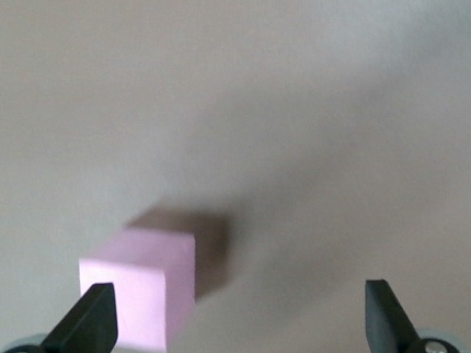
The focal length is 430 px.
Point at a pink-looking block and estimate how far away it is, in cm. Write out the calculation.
Pixel: (149, 262)
Endpoints: (136, 228), (136, 349)
Size in the image = 349 - 228 = 121 px
Real size: about 8.7 cm
Depth = focal length * real size / size in the image = 430 * 8.7 / 121 = 30.9 cm
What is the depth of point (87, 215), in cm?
34.6
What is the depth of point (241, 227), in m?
0.324
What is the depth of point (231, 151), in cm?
31.5
